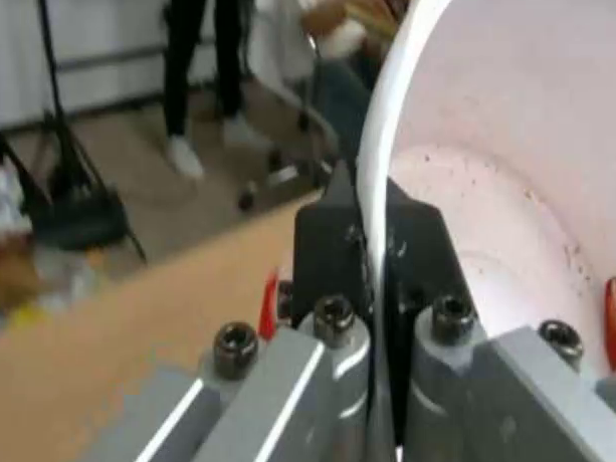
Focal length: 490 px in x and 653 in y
Along the optical axis, the surface at (77, 80) is offset behind the surface at (552, 226) by 7.8 ft.
In camera coordinates, the surface at (255, 107) has a depth of 9.8 ft.
The actual distance between the surface at (541, 43) and the surface at (255, 107) is close to 9.4 ft.
Between the surface at (154, 99) and the surface at (541, 43), the nearer to the camera turns out to be the surface at (541, 43).
